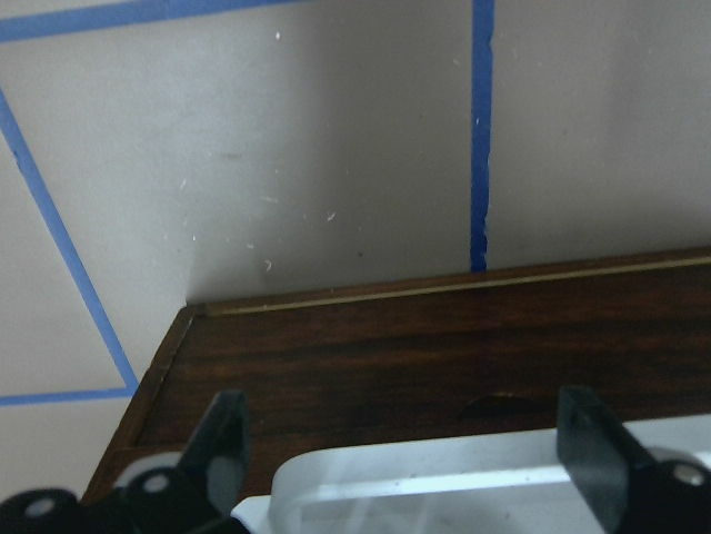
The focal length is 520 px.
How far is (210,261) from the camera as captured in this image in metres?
0.31

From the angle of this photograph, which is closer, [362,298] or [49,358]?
[362,298]

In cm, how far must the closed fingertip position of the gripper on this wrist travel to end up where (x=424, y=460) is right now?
3.9

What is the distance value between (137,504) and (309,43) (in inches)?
8.20

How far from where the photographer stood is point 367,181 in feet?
0.91

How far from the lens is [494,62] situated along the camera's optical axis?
244mm

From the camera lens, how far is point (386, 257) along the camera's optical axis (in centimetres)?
30.4

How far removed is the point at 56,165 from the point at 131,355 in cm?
13.6

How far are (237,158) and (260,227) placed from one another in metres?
0.04

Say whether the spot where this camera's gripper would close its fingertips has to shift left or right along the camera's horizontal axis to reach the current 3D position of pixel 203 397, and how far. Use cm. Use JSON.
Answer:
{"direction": "left", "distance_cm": 9.0}

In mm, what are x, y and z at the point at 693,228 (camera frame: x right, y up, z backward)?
(185, 21, -291)

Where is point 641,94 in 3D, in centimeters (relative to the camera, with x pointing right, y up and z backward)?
(13.4, 8.3, -25.1)

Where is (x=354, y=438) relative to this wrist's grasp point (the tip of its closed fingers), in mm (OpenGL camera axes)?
(-15, -33, -56)

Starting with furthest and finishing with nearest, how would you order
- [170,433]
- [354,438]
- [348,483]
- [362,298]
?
1. [362,298]
2. [170,433]
3. [354,438]
4. [348,483]

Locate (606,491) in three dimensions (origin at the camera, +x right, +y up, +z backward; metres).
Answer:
(0.052, -0.049, -0.112)

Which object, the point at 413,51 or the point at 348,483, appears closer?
the point at 348,483

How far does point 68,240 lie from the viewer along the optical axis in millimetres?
301

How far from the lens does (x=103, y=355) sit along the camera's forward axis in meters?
0.35

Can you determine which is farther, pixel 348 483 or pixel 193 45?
pixel 193 45

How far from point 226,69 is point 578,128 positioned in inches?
6.92

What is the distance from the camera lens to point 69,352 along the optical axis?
1.142ft

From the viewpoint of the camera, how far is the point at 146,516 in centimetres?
8.8

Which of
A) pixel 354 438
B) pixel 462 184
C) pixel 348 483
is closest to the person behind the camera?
pixel 348 483

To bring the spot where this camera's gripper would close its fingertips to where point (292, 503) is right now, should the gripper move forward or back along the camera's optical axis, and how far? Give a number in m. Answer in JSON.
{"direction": "forward", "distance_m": 0.032}

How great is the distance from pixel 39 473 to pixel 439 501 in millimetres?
383

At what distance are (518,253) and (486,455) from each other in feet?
0.49

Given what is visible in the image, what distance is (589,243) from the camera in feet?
0.97
